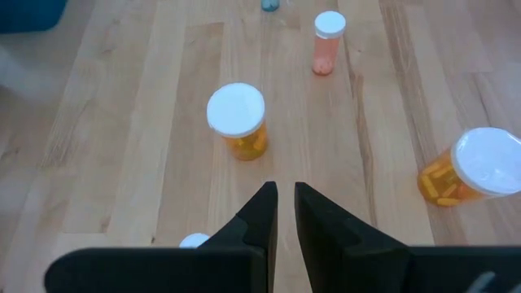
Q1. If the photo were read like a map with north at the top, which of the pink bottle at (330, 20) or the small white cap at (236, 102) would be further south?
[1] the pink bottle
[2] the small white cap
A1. 2

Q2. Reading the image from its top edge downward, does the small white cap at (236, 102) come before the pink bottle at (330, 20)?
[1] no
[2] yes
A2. 1

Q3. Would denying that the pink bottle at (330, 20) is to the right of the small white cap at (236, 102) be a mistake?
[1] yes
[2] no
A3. 1

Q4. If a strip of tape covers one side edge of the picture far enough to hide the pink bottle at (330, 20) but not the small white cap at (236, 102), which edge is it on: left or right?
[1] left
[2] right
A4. 2

